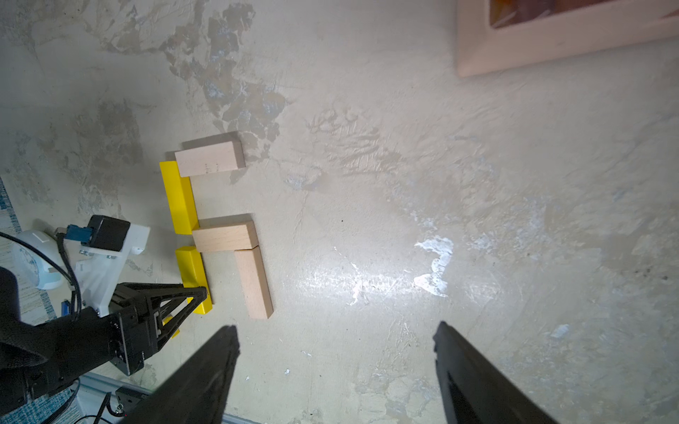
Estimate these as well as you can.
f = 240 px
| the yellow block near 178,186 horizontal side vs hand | left |
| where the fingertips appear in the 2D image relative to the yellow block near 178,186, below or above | below |
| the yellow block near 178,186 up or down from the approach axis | down |
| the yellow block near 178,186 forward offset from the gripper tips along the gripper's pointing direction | 21.6 cm |
